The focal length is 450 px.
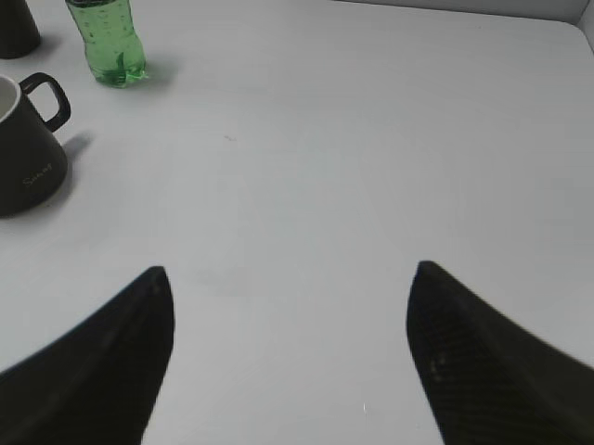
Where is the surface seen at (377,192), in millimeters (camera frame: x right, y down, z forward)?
(72, -12, 416)

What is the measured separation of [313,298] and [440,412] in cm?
24.8

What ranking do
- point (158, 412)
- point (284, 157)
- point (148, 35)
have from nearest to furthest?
1. point (158, 412)
2. point (284, 157)
3. point (148, 35)

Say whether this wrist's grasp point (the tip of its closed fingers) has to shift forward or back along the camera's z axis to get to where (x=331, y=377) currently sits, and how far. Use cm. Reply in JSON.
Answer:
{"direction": "forward", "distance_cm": 19.2}

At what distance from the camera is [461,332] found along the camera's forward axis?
91 millimetres

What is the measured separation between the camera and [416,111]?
1.597 feet

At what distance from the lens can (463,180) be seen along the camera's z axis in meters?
0.426

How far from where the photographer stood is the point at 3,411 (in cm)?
6.2

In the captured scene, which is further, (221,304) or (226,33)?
(226,33)

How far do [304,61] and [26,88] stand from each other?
0.290 m

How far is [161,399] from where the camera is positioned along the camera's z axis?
30.4 centimetres

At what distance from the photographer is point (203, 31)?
576mm

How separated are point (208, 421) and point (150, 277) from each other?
226mm

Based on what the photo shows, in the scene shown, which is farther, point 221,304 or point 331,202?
point 331,202

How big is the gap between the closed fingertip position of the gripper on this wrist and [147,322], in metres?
0.038

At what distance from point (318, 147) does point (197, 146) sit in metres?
0.120

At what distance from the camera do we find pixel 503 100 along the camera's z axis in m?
0.500

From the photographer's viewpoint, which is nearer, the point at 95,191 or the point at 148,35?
the point at 95,191

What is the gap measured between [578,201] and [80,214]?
44.0 centimetres

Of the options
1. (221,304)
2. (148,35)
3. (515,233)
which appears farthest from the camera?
(148,35)

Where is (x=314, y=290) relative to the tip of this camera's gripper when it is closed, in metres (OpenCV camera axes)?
(0.013, 0.041, 0.232)

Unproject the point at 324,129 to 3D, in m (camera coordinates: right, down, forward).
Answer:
(0.026, -0.078, 0.467)

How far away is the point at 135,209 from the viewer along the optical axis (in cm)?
39.9

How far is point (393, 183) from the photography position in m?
0.423

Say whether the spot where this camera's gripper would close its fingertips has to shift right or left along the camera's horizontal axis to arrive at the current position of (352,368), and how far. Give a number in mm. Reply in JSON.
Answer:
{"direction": "right", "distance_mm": 38}

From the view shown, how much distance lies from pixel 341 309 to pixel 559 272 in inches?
7.07

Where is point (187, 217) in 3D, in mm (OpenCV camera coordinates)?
(-96, 10, 394)
